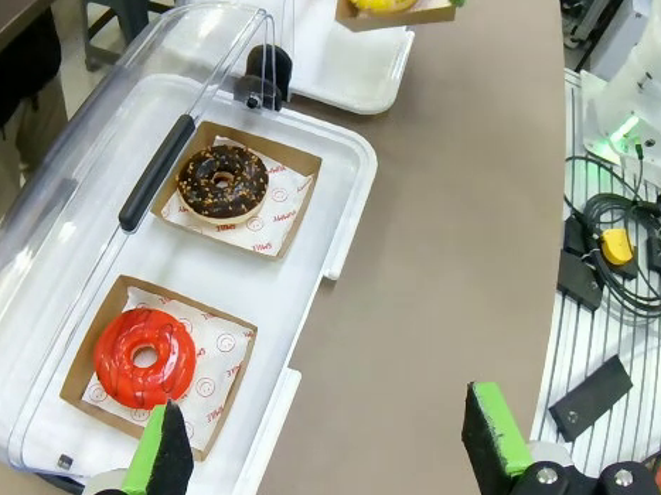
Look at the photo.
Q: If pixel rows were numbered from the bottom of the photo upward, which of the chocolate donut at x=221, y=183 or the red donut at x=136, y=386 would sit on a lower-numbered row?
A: the red donut
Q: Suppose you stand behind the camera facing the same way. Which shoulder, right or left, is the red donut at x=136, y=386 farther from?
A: right
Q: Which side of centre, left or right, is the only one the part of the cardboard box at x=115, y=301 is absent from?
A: right
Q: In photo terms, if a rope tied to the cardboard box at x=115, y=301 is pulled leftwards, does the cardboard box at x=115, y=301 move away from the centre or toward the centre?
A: away from the centre
